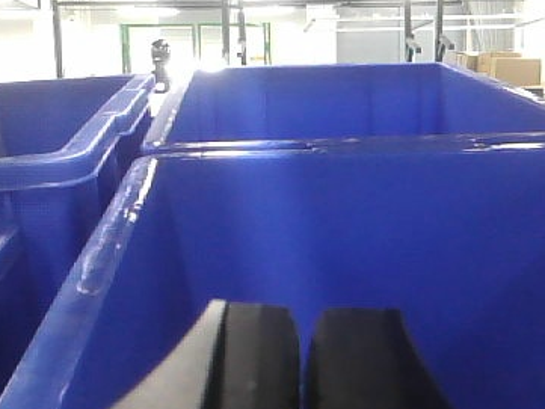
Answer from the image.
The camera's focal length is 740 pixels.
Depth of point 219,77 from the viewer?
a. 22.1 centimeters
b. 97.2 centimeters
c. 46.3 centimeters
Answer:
b
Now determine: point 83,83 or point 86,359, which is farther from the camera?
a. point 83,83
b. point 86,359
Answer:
a
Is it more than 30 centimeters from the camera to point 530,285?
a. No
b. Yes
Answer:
b
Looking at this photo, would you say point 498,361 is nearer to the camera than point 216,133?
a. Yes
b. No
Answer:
a
